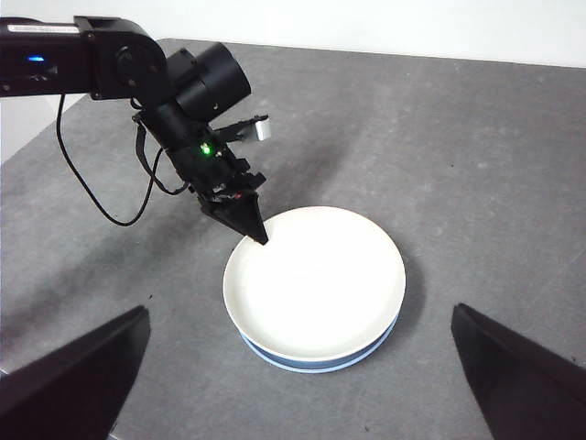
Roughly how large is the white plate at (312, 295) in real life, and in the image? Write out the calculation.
True span ≈ 20.7 cm
Opposite edges: (223, 284), (404, 284)
Span in pixels = 404 - 223 = 181 px
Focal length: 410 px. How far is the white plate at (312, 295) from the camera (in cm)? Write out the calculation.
Depth = focal length * true span / span in pixels = 410 * 20.7 / 181 = 46.9 cm
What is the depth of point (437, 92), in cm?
72.6
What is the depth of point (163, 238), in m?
0.603
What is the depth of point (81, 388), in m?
0.091
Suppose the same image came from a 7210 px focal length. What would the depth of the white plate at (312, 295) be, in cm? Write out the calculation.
Depth = focal length * true span / span in pixels = 7210 * 20.7 / 181 = 824.6 cm
